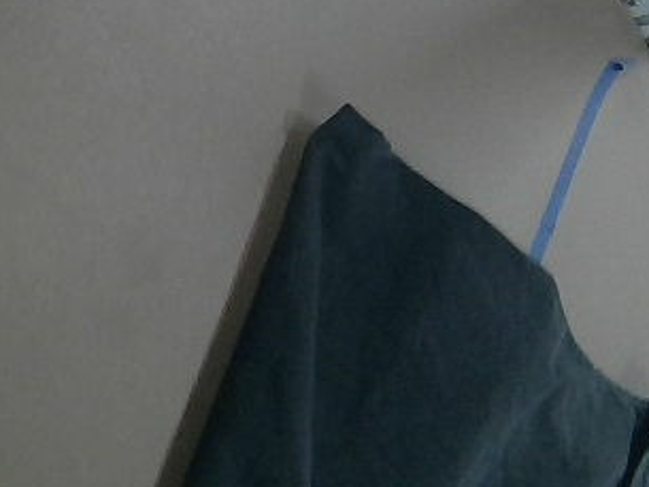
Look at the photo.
3D distance between the point at 337,462 and the point at 305,103 - 13.0 centimetres.
the point at 630,194 → the point at 94,454 length - 33.8 centimetres.
direct distance the point at 428,60–the point at 103,292 - 18.5 centimetres.
distance from camera to the point at 630,194 - 52.7 centimetres.
the point at 103,292 range from camera - 29.2 centimetres.
